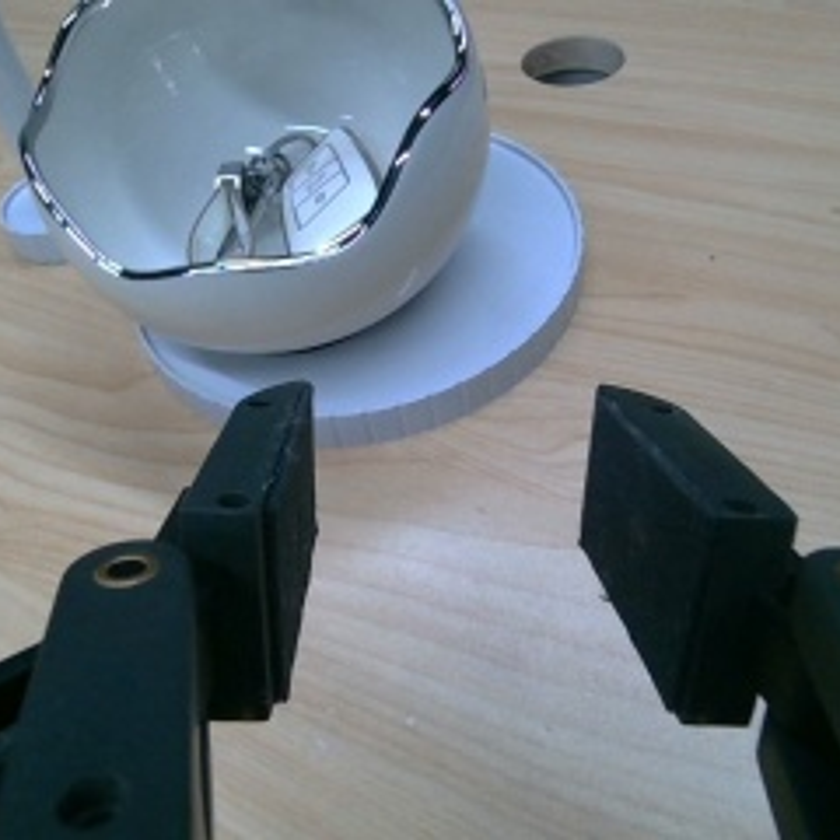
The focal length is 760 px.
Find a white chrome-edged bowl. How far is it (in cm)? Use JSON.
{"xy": [183, 78], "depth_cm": 26.7}
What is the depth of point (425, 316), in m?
0.254
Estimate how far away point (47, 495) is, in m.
0.248
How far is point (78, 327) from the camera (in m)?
0.299
